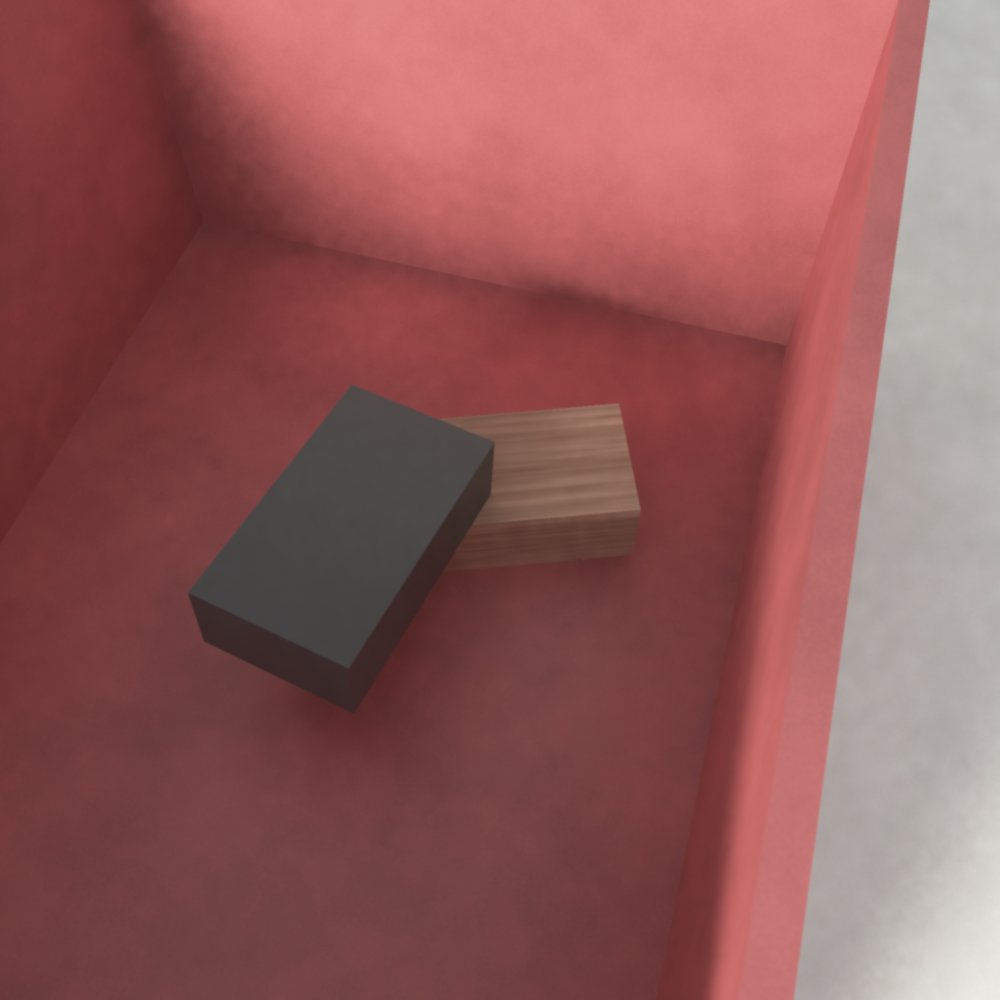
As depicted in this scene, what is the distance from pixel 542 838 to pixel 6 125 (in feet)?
0.999

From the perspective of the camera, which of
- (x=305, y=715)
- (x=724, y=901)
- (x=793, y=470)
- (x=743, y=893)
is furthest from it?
(x=305, y=715)

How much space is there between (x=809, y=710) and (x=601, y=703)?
18.3 cm

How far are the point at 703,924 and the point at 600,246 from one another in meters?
0.294

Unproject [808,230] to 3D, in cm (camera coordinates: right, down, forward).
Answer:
(12.1, -10.6, 42.8)

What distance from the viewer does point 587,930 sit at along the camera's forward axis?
0.350 metres

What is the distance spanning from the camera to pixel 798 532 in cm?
26.3

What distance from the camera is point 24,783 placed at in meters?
0.377

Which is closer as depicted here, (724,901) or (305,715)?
(724,901)

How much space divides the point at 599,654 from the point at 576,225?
0.599 feet

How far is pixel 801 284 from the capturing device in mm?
452

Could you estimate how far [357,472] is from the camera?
0.366 m

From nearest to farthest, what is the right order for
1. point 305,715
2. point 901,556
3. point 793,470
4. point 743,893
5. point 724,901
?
point 743,893
point 724,901
point 793,470
point 305,715
point 901,556

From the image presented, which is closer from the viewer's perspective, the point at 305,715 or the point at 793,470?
the point at 793,470

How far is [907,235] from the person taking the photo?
524 mm

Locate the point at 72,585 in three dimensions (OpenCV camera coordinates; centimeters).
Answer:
(-16.4, 3.3, 41.9)

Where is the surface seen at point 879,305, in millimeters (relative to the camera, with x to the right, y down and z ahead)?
(94, -48, 271)

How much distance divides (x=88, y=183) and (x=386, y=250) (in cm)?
13.4

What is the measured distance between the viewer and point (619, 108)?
40.7 cm

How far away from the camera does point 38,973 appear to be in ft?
1.128

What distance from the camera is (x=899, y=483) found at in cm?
44.6

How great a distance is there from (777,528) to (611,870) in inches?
5.08

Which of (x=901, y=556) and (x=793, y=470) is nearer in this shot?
(x=793, y=470)
